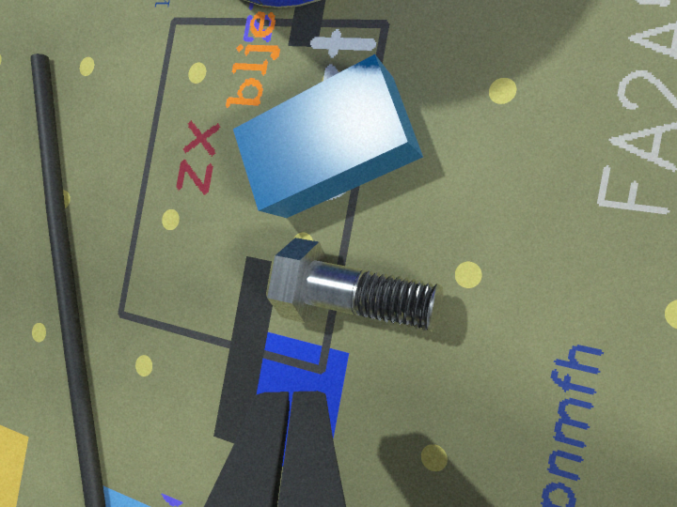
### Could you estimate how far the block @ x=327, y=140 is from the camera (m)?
Close to 0.138 m.

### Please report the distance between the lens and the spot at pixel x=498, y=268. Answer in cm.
Approximately 13.6 cm.

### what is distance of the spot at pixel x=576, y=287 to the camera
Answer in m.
Around 0.129 m.

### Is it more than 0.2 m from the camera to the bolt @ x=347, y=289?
no

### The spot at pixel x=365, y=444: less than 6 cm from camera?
no

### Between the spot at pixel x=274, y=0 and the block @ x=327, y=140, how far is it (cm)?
Around 4.9 cm.

